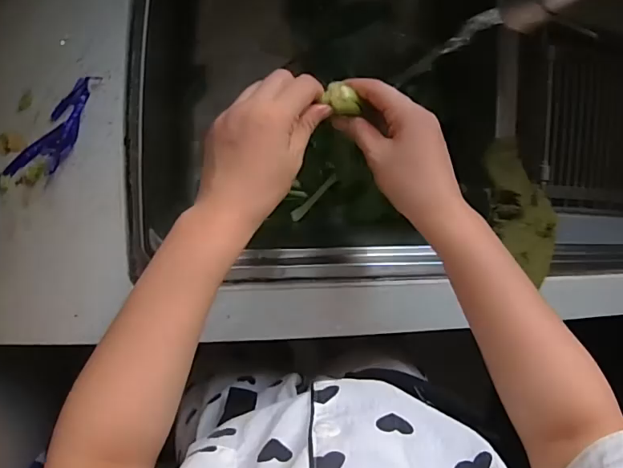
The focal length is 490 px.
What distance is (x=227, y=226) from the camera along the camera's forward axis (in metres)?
0.333

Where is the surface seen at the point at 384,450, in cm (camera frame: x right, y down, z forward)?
(4.1, 12.5, 26.4)

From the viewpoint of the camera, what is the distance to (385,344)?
0.732 meters

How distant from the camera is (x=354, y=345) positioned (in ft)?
2.347

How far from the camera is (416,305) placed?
0.514 m

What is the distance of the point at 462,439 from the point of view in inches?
11.05

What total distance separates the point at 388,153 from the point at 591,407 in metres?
0.236

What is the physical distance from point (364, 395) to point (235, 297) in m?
0.205

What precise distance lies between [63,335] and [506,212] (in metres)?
0.497

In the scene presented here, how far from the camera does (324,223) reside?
26.82 inches

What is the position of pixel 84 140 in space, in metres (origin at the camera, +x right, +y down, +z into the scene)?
(-0.223, -0.095, 0.443)

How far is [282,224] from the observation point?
67.2 centimetres

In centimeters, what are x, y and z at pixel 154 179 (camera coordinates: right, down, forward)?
(-20.7, -7.3, 62.5)

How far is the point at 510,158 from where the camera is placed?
1.716 ft

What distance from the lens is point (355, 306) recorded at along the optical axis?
50.7cm
